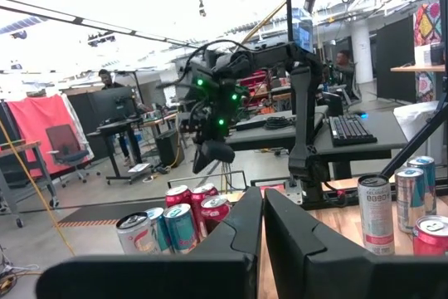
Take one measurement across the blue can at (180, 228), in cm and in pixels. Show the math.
Actual span: about 5.0 cm
Edges: (168, 232), (194, 225)
Span in the image = sqrt((194 - 168)^2 + (232 - 225)^2) = 27 px
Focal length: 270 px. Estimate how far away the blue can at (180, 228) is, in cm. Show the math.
Depth = focal length * actual span / span in the image = 270 * 5.0 / 27 = 50.0 cm
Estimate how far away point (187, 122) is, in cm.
53.8
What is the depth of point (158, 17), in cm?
473.0
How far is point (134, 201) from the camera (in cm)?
344.0
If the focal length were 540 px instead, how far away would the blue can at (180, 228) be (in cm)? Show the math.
Depth = focal length * actual span / span in the image = 540 * 5.0 / 27 = 100.0 cm
